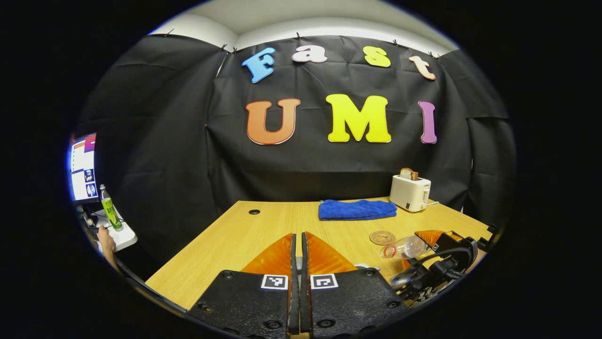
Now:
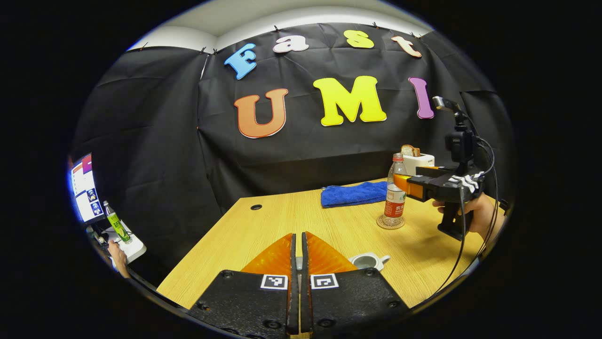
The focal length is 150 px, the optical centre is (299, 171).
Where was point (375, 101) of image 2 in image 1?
[382, 122]
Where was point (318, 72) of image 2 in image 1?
[332, 86]
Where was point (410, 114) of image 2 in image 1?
[414, 138]
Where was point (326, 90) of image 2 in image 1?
[337, 106]
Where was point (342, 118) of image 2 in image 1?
[348, 136]
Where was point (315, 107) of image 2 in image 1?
[324, 121]
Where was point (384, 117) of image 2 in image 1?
[388, 139]
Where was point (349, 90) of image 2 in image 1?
[359, 109]
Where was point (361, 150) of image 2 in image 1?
[362, 168]
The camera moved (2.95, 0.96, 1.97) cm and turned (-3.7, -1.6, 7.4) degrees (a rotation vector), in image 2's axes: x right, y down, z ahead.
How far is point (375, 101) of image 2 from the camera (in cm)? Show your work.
Match in image 1: (382, 122)
Lens distortion: too large to triangulate
Estimated depth ≈ 61.9 cm
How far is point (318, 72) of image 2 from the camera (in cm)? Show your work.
Match in image 1: (332, 86)
Lens distortion: too large to triangulate
Estimated depth ≈ 63.1 cm
